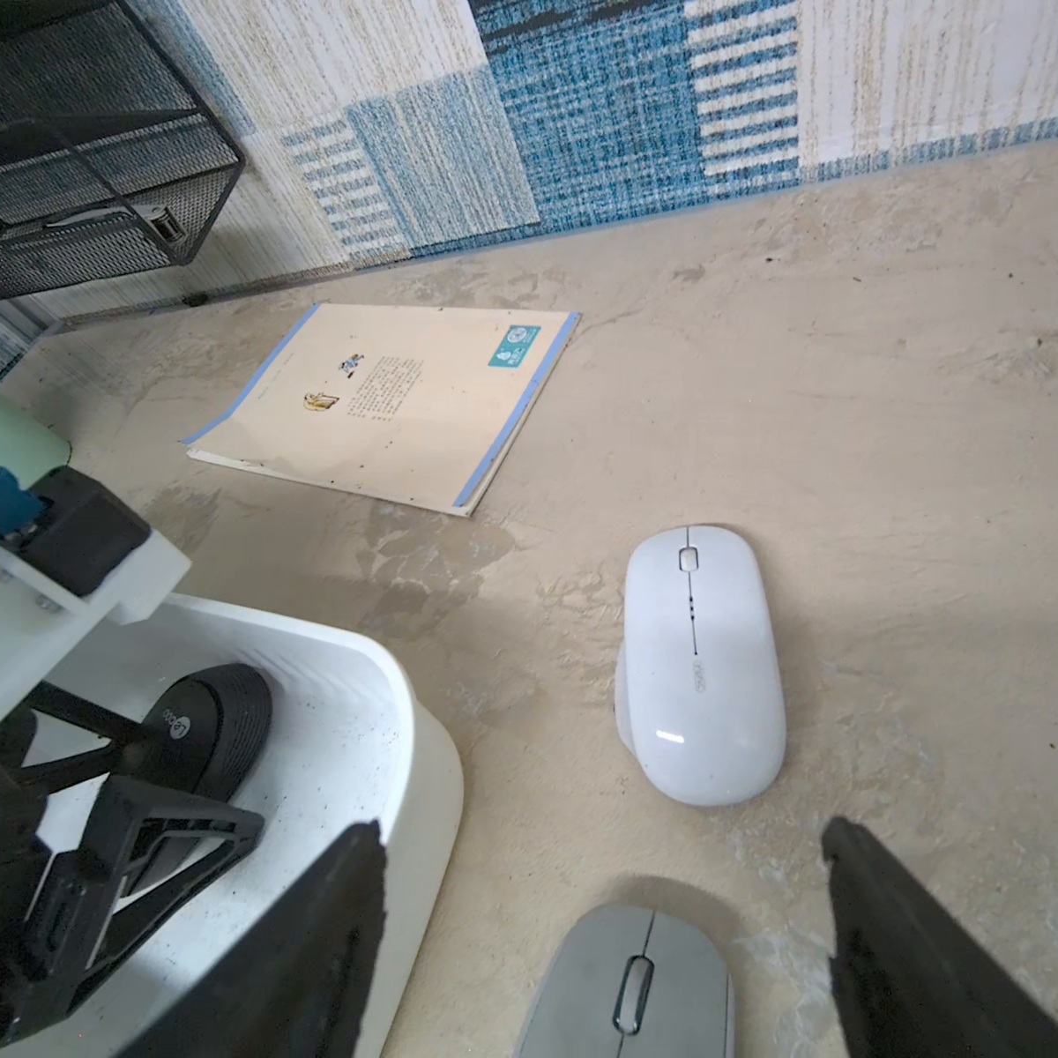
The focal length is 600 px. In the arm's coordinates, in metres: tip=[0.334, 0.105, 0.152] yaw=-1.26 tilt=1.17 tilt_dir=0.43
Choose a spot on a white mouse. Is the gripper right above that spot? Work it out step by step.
White mouse: pixel (698, 696)
Where the gripper would land: (708, 954)
Offset right in the picture ≈ 0.006 m
Offset up in the picture ≈ 0.072 m
Picture right, in the arm's axes = (cos(yaw), sin(yaw)) = (cos(-1.26), sin(-1.26)) = (0.306, -0.952)
Picture up, in the arm's axes = (-sin(yaw), cos(yaw)) = (0.952, 0.306)
Move = offset right × picture right + offset up × picture up = 0.006 × (0.306, -0.952) + 0.072 × (0.952, 0.306) = (0.070, 0.016) m
New position = tip + move = (0.334, 0.105) + (0.070, 0.016) = (0.404, 0.121) m
Distance to move = √(0.070² + 0.016²) = 0.072 m
Lined up (within 0.02 m)? 0.072 ≥ 0.02, so no
